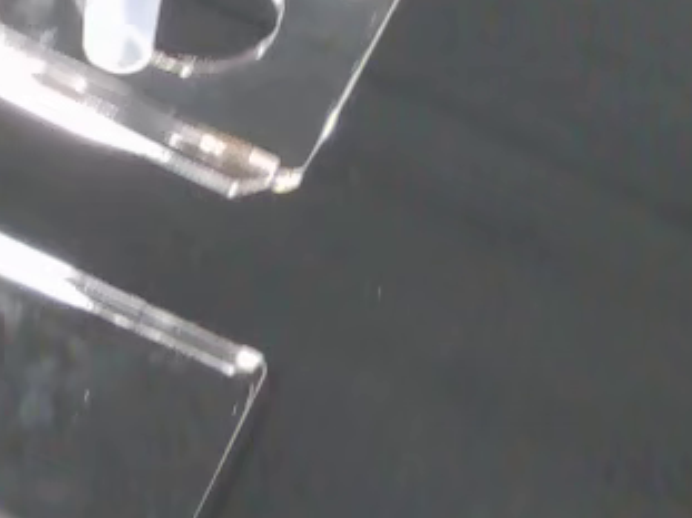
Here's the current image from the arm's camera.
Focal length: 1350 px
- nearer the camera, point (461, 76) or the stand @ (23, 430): stand @ (23, 430)
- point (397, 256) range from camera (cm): 51.2
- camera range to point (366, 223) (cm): 51.8
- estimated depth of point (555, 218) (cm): 54.5
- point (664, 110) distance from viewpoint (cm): 60.2
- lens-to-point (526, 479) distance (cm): 46.6
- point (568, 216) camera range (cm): 54.8
